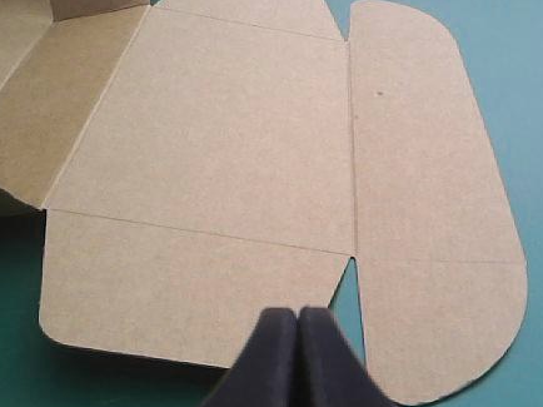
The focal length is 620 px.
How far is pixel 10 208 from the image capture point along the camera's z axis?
0.354 metres

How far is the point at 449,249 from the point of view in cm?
37.3

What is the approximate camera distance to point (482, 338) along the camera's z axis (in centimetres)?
32.5

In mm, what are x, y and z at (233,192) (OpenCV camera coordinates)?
(-24, -7, 396)

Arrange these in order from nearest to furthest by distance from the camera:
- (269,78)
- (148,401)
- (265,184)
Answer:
(148,401), (265,184), (269,78)

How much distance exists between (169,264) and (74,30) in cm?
30.5

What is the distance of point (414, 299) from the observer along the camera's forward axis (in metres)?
0.342

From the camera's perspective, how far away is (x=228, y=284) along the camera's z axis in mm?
336

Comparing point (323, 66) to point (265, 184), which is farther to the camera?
point (323, 66)

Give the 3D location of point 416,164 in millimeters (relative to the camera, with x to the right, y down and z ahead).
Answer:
(102, -27, 432)

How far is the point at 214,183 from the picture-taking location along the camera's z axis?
0.401 metres

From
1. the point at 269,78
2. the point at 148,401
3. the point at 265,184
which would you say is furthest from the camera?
the point at 269,78

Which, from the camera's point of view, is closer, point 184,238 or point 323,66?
point 184,238

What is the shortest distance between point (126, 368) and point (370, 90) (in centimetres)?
30.1

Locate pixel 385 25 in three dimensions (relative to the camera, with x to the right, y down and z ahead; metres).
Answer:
(0.110, -0.170, 0.586)

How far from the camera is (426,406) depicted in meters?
0.298

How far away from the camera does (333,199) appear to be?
40.1 centimetres

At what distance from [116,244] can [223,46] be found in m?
0.250

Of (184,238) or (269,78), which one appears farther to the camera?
(269,78)

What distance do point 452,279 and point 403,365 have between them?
0.069 m

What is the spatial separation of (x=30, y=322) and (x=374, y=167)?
237mm

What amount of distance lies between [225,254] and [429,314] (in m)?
0.118

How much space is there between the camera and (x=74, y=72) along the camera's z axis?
49.4 centimetres
